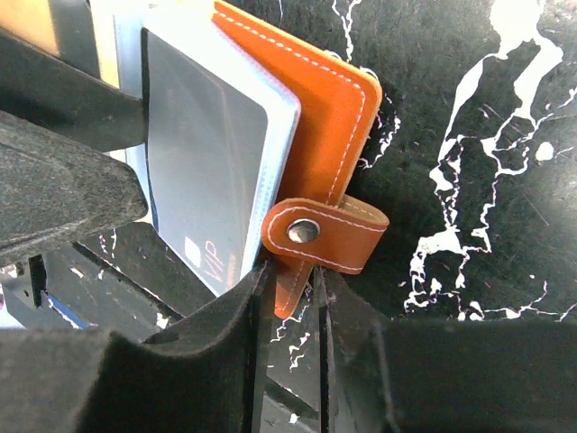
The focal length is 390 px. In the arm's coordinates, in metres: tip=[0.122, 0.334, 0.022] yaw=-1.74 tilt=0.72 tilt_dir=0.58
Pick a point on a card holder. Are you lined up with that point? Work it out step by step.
Card holder: at (336, 90)
Spot straight below the gripper: (292, 266)
Offset right in the image ≈ 0.024 m
Offset up in the image ≈ 0.065 m
Image right, in the arm's axes = (cos(yaw), sin(yaw)) = (cos(-1.74), sin(-1.74)) = (-0.168, -0.986)
Image up, in the arm's axes = (-sin(yaw), cos(yaw)) = (0.986, -0.168)
Move = offset right · image right + offset up · image up = 0.024 · (-0.168, -0.986) + 0.065 · (0.986, -0.168) = (0.060, -0.035) m
Goal = tip + move = (0.122, 0.334) + (0.060, -0.035) = (0.182, 0.299) m
Length of the move = √(0.060² + (-0.035)²) = 0.069 m
Lined up (within 0.02 m)? 0.069 ≥ 0.02, so no
